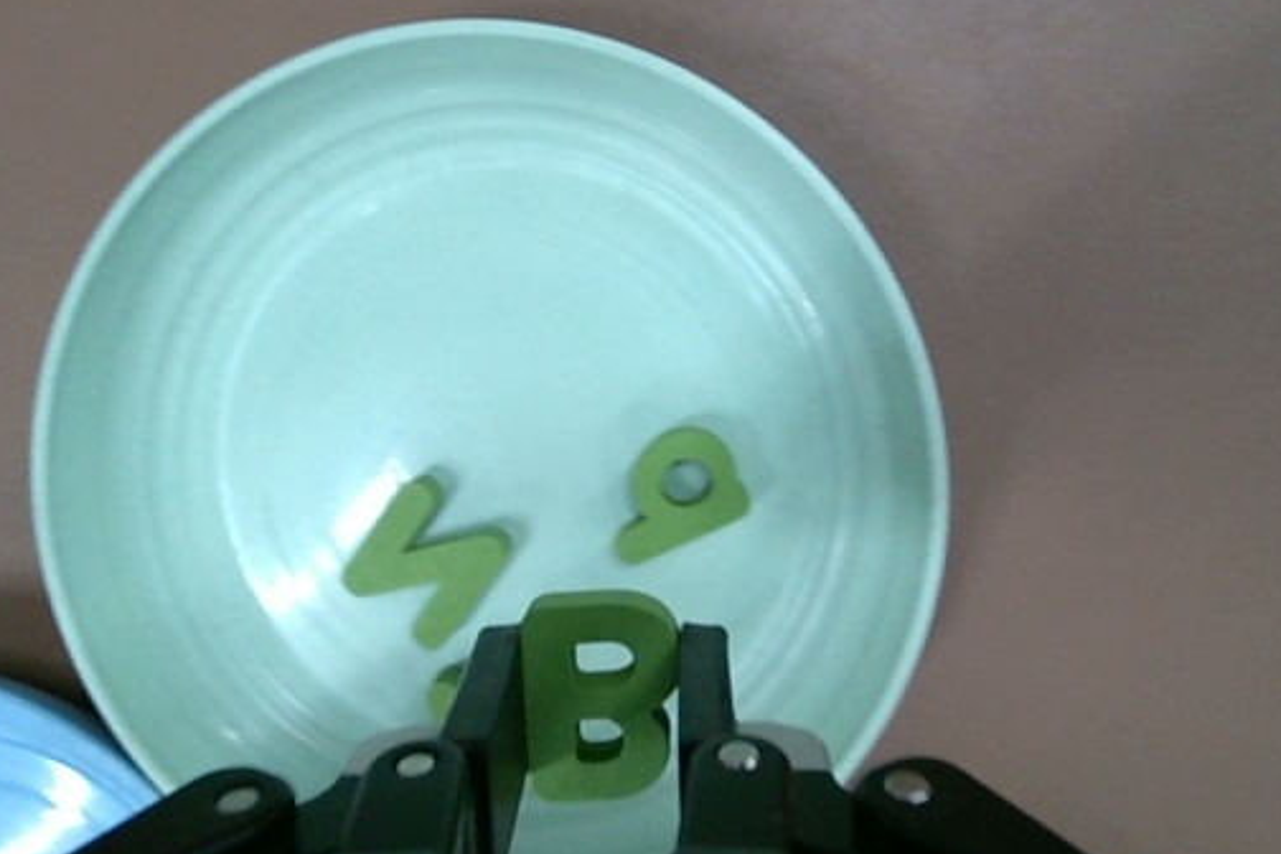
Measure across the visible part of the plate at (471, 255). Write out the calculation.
True span ≈ 19.3 cm
Edges: (36, 422), (935, 384)
Span in pixels = sqrt((935 - 36)^2 + (422 - 384)^2) = 900 px
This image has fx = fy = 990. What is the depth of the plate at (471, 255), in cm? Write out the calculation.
Distance from the camera = focal length * true span / span in pixels = 990 * 19.3 / 900 = 21.2 cm
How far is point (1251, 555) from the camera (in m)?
0.223
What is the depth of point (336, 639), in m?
0.235
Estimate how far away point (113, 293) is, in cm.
21.7
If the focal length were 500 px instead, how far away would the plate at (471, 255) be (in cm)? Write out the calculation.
Distance from the camera = focal length * true span / span in pixels = 500 * 19.3 / 900 = 10.7 cm
